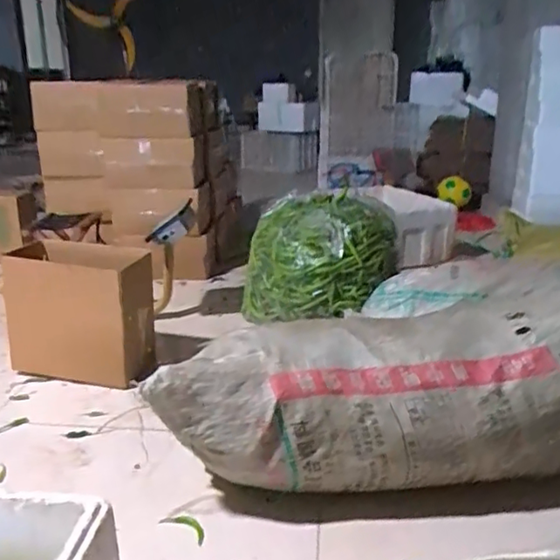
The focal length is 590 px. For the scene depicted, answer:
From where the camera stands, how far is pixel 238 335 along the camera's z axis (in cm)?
115.9

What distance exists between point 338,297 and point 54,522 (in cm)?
114.0

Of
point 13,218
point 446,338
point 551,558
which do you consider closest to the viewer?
point 551,558

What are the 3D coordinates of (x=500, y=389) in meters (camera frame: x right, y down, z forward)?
(0.398, 0.198, 1.069)

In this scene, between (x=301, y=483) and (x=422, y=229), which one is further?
(x=422, y=229)

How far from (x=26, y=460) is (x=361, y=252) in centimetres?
106.6

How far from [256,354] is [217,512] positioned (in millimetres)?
317

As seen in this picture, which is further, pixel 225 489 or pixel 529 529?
pixel 225 489

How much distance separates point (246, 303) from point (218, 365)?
0.95m

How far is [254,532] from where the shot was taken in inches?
42.16

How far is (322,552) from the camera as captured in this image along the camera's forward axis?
3.338ft

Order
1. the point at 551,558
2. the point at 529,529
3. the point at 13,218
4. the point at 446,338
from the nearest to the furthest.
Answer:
1. the point at 551,558
2. the point at 529,529
3. the point at 446,338
4. the point at 13,218

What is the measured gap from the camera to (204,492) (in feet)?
3.86

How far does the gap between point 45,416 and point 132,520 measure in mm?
461

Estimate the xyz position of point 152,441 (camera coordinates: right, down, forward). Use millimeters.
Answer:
(-282, 357, 1305)

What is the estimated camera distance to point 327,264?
5.848ft

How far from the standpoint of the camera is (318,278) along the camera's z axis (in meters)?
1.79

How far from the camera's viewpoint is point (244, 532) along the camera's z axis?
107.1cm

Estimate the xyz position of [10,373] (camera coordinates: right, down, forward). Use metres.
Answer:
(-0.752, 0.261, 1.647)

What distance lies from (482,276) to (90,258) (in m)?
1.07

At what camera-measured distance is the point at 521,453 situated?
3.609 feet

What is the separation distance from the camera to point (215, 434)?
1040 millimetres
